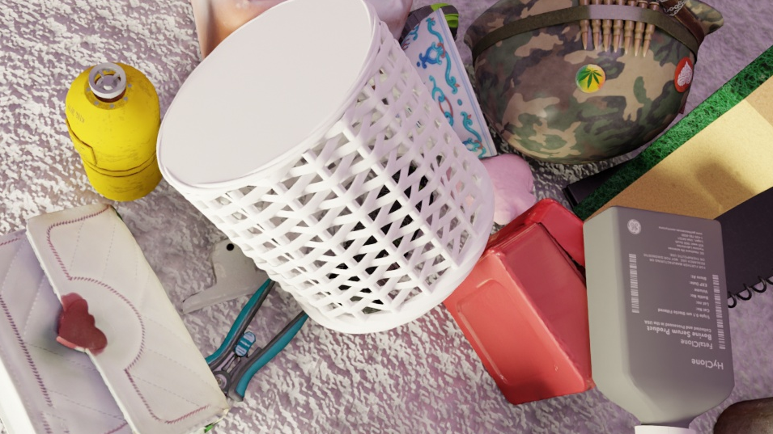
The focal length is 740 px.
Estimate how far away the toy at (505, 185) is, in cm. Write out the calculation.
Edges: (493, 156), (507, 224)
True size ~ 6.5 cm
Apparent size = sqrt((507 - 493)**2 + (224 - 156)**2) = 69 px
Distance from the camera = focal length * true size / apparent size = 740 * 6.5 / 69 = 69.7 cm
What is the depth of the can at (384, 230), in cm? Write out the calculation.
Edges: (417, 167), (362, 311)
True size ~ 13.7 cm
Apparent size = sqrt((417 - 362)**2 + (311 - 167)**2) = 154 px
Distance from the camera = focal length * true size / apparent size = 740 * 13.7 / 154 = 65.8 cm
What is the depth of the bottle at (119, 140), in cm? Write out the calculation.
Edges: (113, 62), (113, 201)
True size ~ 11.1 cm
Apparent size = 201 - 62 = 139 px
Distance from the camera = focal length * true size / apparent size = 740 * 11.1 / 139 = 59.1 cm
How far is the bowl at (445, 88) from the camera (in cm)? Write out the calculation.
Edges: (431, 6), (475, 154)
True size ~ 14.4 cm
Apparent size = sqrt((475 - 431)**2 + (154 - 6)**2) = 154 px
Distance from the camera = focal length * true size / apparent size = 740 * 14.4 / 154 = 69.2 cm
